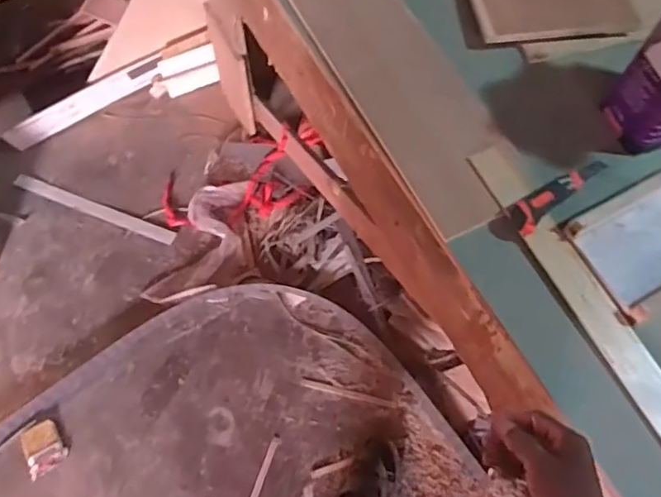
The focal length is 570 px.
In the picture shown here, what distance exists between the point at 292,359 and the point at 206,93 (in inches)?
36.84

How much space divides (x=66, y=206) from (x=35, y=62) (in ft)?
1.961

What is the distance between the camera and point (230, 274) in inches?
63.38

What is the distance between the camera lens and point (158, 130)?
1.817 meters

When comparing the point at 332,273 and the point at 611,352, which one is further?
the point at 332,273

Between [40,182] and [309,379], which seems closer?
[309,379]

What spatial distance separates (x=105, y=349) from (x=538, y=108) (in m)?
1.218

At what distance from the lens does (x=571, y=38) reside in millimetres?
920

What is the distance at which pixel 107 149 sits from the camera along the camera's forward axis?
5.897 feet

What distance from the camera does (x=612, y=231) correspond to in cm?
74.3

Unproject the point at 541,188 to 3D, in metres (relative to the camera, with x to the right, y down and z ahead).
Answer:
(0.294, -0.084, 0.780)

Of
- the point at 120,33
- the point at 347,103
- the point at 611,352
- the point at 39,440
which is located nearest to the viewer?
the point at 611,352

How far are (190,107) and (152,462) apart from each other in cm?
108.2

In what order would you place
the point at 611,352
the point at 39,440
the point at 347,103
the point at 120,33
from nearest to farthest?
the point at 611,352 → the point at 347,103 → the point at 39,440 → the point at 120,33

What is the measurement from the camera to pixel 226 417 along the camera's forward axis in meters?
1.447

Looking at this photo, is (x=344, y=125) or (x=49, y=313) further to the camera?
(x=49, y=313)

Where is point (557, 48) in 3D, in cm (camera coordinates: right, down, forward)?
(37.2, -32.9, 90.9)

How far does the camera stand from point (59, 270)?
160.6 cm

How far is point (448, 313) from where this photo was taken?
34.89 inches

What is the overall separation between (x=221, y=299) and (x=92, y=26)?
3.655 feet

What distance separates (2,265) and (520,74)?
1.493m

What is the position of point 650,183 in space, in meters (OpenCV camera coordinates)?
(0.443, -0.090, 0.774)

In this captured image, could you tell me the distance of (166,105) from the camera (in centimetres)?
185.7
